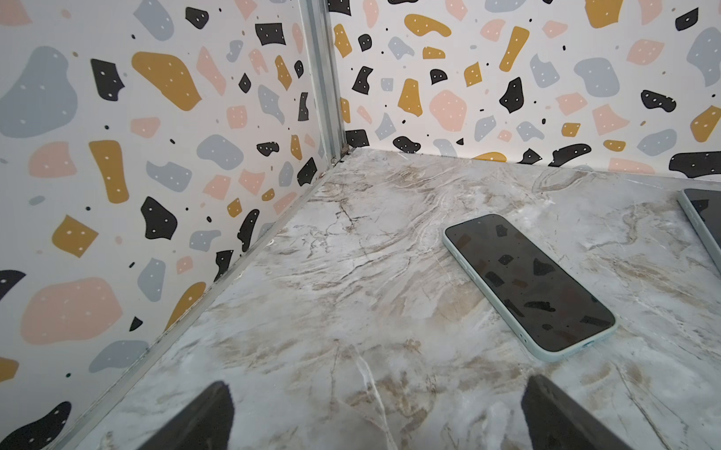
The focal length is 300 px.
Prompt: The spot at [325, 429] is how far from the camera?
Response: 190 millimeters

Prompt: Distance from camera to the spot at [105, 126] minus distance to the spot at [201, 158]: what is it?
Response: -79 millimeters

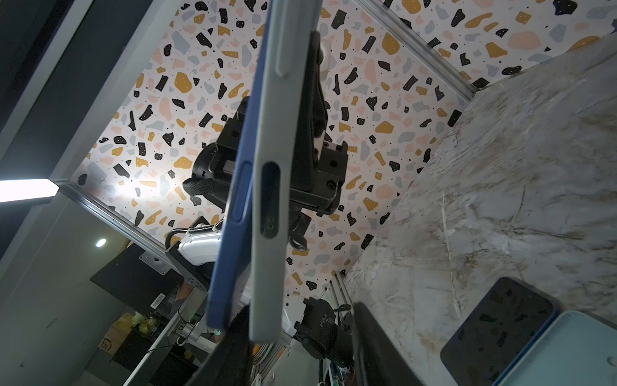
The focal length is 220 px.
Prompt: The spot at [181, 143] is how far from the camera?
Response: 748 millimeters

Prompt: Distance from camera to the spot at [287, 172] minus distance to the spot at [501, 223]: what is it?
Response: -298 millimeters

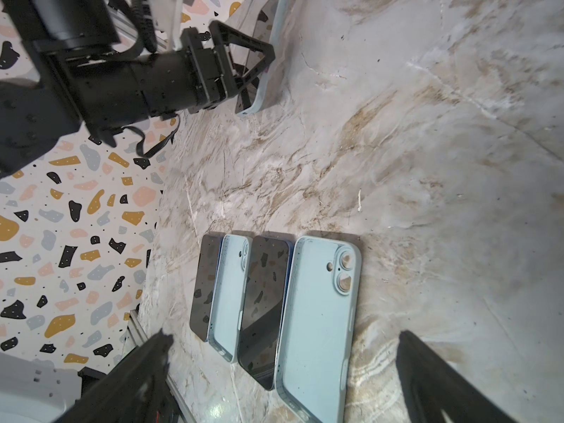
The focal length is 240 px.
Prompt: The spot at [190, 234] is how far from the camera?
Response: 479 millimeters

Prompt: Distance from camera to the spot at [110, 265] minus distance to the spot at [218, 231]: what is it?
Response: 263 millimeters

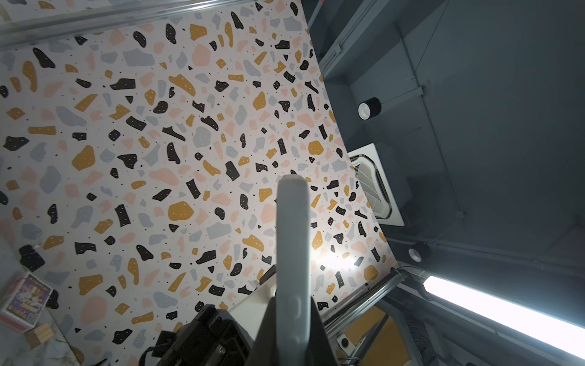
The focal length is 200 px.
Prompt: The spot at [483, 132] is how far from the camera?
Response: 2026 millimeters

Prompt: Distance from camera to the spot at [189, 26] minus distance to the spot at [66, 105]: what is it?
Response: 98 millimeters

